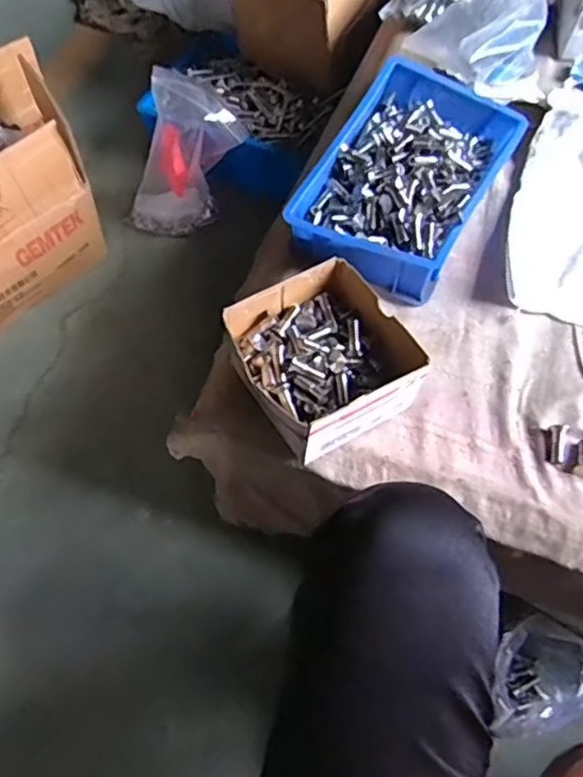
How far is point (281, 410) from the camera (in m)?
0.546
